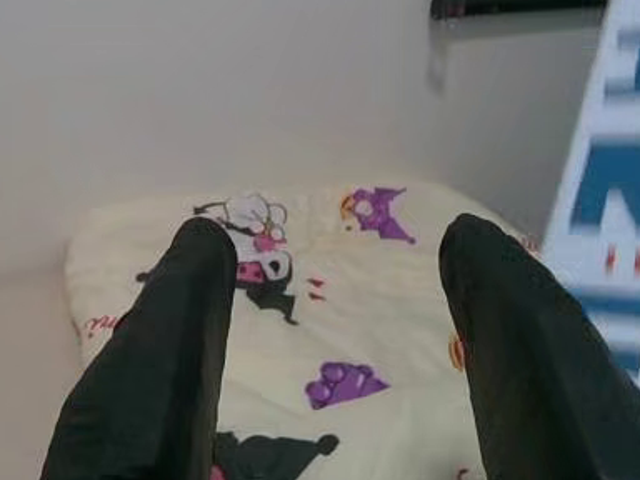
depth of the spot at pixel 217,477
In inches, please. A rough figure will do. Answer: Roughly 22 in from the viewpoint.
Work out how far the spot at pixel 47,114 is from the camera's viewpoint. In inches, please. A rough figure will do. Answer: Around 33 in.
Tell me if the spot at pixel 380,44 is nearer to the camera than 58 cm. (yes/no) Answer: no
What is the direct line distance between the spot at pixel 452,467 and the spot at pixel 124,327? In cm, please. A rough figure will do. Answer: My estimate is 53 cm.
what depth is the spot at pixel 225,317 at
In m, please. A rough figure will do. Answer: Approximately 0.09 m.
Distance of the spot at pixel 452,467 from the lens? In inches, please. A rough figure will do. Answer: About 22 in.
